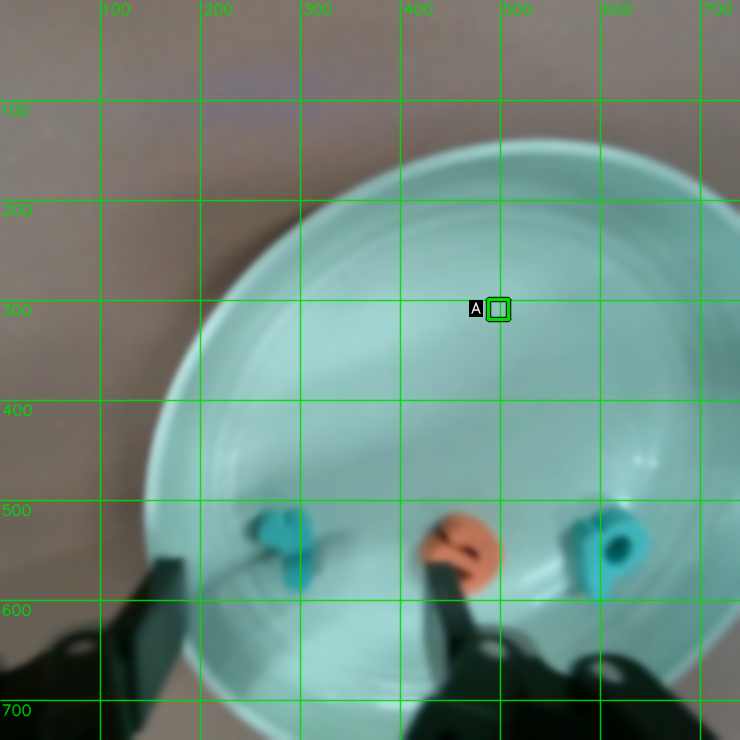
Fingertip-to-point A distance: 9.6 cm.
